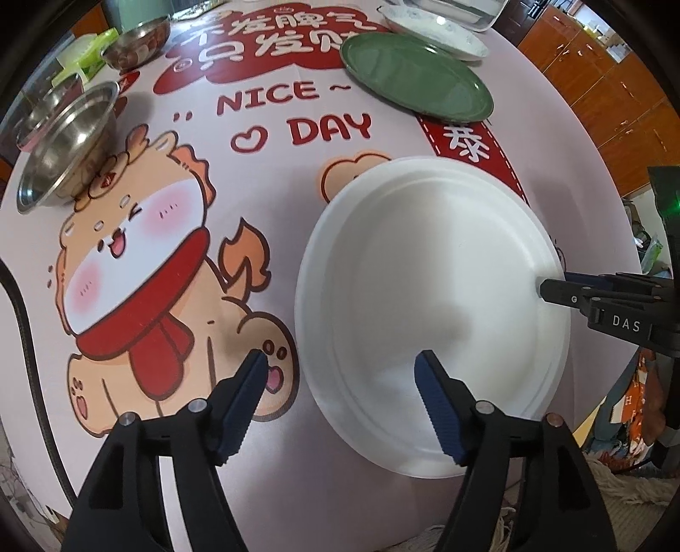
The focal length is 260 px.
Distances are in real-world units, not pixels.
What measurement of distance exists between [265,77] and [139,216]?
0.578 ft

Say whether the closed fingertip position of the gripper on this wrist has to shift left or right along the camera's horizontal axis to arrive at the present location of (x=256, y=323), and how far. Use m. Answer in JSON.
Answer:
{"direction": "left", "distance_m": 0.049}

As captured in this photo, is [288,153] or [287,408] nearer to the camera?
[287,408]

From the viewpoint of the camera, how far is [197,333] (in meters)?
0.144

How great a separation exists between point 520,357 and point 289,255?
0.639 feet

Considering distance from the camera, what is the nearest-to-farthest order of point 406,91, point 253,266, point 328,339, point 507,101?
1. point 328,339
2. point 253,266
3. point 406,91
4. point 507,101

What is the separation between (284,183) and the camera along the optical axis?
16.8 cm

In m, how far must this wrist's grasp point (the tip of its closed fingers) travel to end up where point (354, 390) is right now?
0.034

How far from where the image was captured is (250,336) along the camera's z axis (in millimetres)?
148

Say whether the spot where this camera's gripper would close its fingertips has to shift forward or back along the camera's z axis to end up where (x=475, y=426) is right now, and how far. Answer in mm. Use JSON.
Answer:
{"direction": "back", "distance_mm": 64}

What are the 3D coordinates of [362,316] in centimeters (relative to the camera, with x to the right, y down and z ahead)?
(1.5, 1.7, 15.9)

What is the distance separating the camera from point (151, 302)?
0.142 m

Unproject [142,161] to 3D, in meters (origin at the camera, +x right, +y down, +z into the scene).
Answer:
(-0.168, -0.108, 0.157)

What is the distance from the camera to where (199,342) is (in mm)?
143

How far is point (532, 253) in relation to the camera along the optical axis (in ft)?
0.578

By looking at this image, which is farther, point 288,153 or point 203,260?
point 288,153

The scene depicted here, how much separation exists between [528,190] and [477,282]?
0.138 meters

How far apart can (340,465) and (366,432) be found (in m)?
0.038

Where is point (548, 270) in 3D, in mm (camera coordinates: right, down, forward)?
(181, -15, 171)

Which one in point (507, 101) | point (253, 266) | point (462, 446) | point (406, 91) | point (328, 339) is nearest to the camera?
point (462, 446)

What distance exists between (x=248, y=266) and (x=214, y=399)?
97 mm

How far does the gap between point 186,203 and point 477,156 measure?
25.2 cm

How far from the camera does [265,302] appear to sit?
0.153 metres

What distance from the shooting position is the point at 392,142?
0.615 feet

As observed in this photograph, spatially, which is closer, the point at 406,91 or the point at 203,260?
the point at 203,260

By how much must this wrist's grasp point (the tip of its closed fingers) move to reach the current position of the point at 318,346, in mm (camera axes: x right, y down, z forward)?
(-10, -4, 3)

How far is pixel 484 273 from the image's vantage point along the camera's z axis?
0.176 meters
